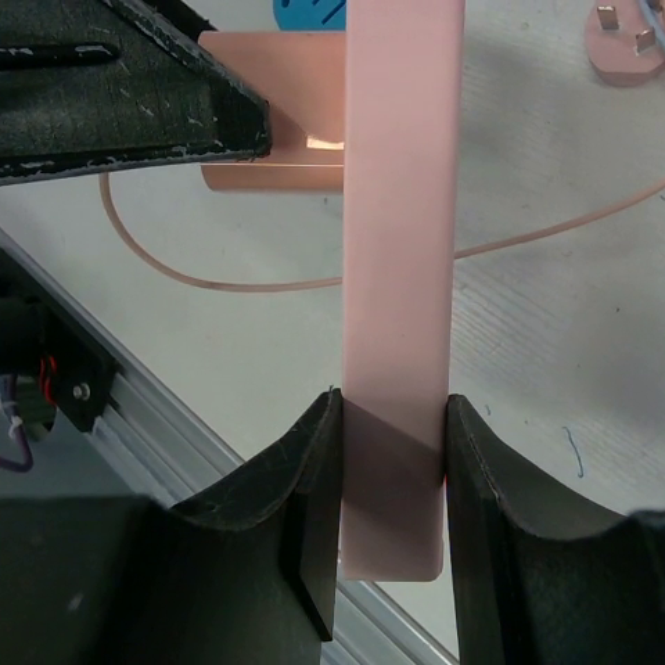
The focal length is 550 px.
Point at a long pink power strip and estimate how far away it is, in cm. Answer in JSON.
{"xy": [403, 42], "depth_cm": 11.4}
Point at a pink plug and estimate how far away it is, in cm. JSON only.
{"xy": [628, 58], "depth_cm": 21.1}
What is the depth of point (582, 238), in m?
0.237
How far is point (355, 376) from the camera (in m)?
0.132
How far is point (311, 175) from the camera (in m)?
0.139
